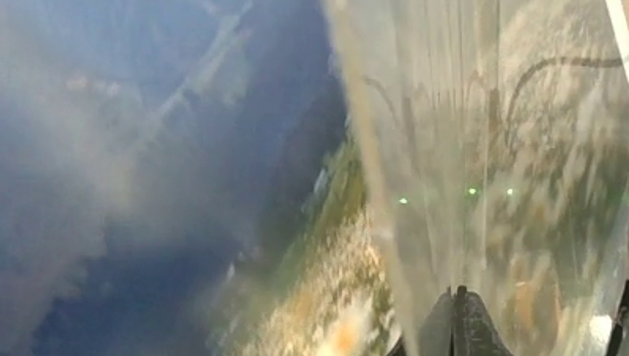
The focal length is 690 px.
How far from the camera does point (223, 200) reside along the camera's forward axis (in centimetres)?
14.7

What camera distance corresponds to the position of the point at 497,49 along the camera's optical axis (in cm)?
22.4

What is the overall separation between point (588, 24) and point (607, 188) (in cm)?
8.4

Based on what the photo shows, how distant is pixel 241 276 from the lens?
15.2cm

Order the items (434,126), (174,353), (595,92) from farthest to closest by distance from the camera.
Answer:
(595,92)
(434,126)
(174,353)

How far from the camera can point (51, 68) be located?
12.1 cm

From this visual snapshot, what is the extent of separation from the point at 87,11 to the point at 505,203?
0.515ft

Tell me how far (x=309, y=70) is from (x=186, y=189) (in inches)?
1.64

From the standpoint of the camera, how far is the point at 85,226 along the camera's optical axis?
0.415 feet

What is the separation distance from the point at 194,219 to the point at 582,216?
0.211 meters

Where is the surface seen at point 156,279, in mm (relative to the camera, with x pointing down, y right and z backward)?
(20, -29, -137)

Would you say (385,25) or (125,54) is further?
(385,25)

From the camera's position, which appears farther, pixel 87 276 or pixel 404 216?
pixel 404 216

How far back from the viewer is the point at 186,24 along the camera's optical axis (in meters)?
0.138

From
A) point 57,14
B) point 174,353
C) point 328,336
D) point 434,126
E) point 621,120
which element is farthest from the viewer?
point 621,120

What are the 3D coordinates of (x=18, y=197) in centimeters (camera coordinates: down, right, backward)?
(0.3, -4.5, -11.9)

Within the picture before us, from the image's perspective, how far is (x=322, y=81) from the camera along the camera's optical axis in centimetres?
16.5

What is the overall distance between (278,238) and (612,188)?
23.0 centimetres

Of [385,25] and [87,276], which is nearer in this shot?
[87,276]

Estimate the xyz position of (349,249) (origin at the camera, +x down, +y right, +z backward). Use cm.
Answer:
(1.8, 0.9, -17.6)

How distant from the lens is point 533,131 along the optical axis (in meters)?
0.251

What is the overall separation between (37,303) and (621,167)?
29.6cm

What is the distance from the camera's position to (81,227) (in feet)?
0.413
